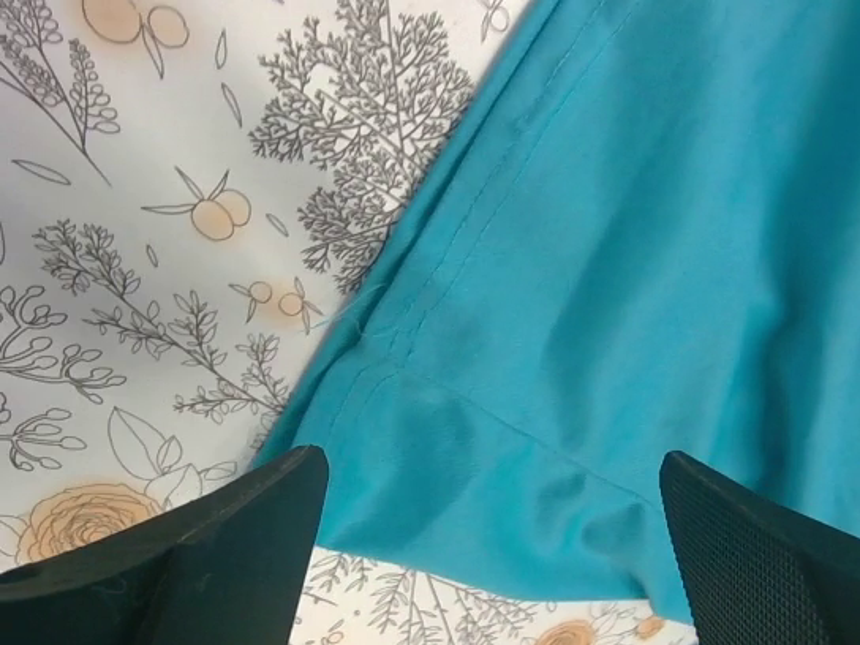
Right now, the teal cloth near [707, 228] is 4.8 inches from the gripper tips.
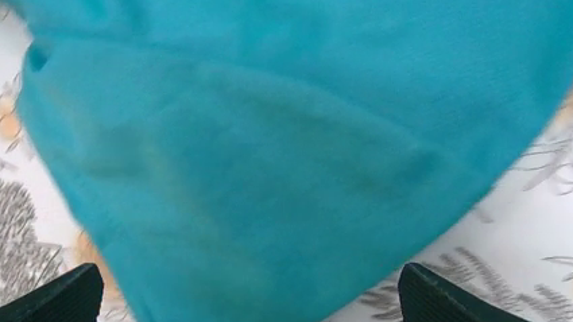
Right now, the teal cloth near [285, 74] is 3.0 inches from the gripper tips.
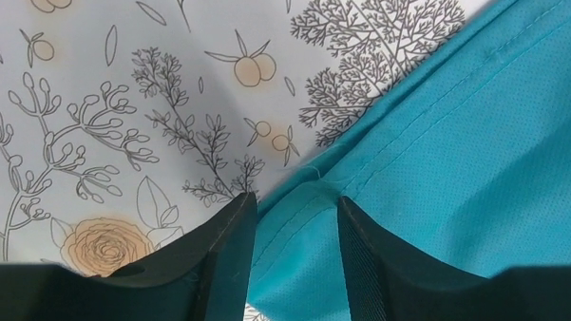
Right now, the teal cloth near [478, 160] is 3.0 inches from the gripper tips.
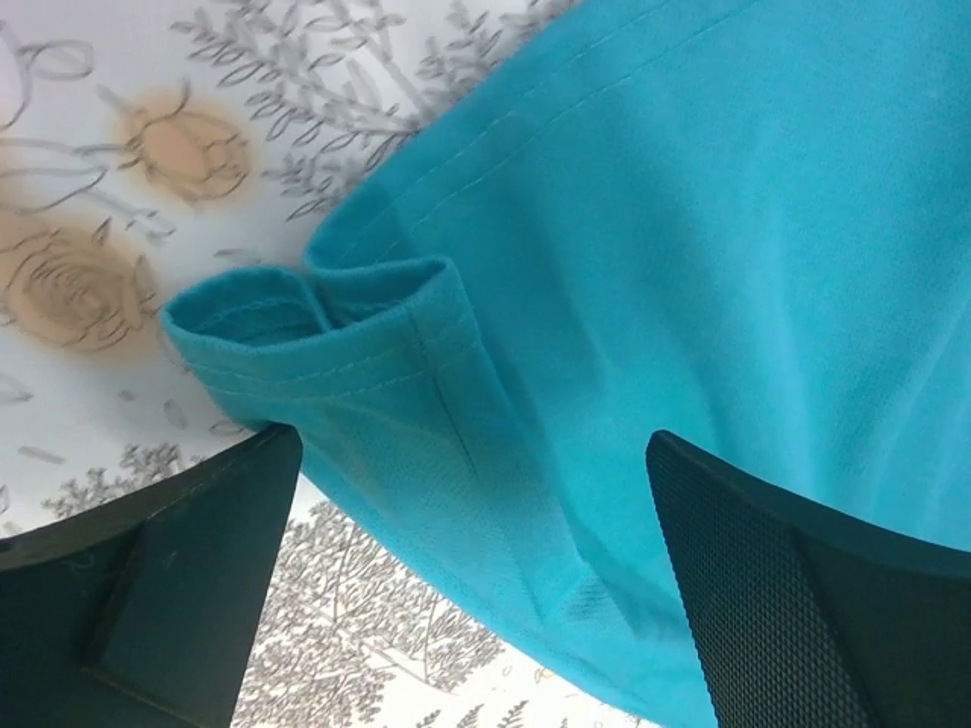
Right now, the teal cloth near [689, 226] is 3.0 inches from the gripper tips.
